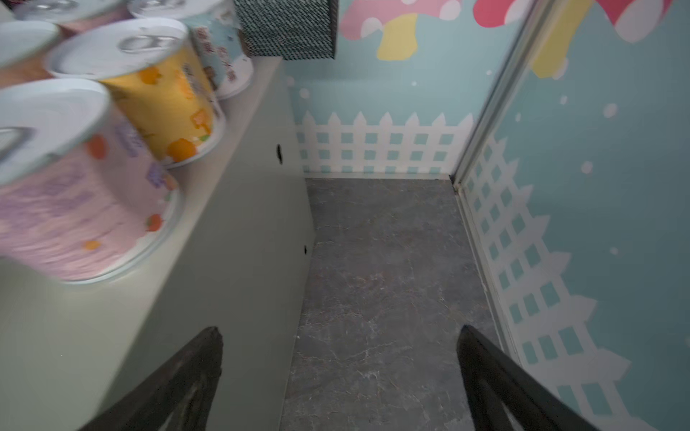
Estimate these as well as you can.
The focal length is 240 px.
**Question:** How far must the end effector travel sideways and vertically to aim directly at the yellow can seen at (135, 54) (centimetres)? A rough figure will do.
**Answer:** 11 centimetres to the left / 10 centimetres up

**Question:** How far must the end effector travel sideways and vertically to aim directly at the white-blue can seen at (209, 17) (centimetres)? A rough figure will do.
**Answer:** 9 centimetres to the left / 12 centimetres up

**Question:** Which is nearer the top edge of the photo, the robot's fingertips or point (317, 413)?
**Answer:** the robot's fingertips

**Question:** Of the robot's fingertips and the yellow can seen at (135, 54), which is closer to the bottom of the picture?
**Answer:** the robot's fingertips

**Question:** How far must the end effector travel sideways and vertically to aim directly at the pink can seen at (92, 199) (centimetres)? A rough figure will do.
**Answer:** 10 centimetres to the left / 4 centimetres up

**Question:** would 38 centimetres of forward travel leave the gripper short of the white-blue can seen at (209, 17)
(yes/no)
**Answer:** no

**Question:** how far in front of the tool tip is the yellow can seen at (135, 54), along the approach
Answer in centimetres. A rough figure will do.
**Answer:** 10 centimetres

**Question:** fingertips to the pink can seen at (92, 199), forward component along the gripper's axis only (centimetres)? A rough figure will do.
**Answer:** 3 centimetres

